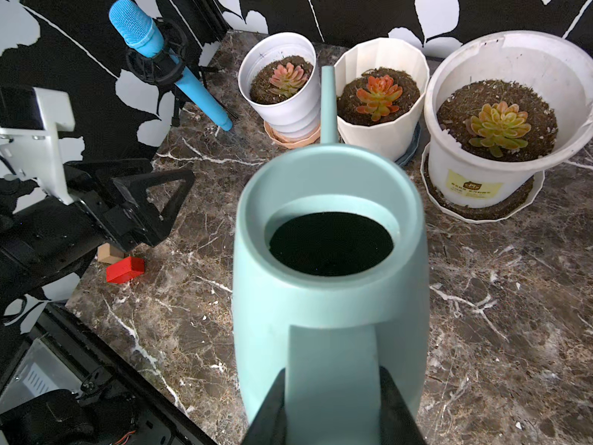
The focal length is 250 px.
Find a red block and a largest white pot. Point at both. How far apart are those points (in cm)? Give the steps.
Red block: at (126, 269), depth ≈ 47.5 cm
Largest white pot: at (535, 59), depth ≈ 29.6 cm
Difference across the image ≈ 67.3 cm
Depth difference = 47.5 − 29.6 = 17.9 cm
Straight-line distance = √(difference across the image² + depth difference²) = √(67.3² + 17.9²) = 69.6 cm
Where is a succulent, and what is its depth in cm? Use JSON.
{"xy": [500, 125], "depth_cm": 29.3}
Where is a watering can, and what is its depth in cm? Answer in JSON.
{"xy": [294, 342], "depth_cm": 7.7}
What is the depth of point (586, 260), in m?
0.335
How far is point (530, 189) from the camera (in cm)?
36.8
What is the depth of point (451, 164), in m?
0.306
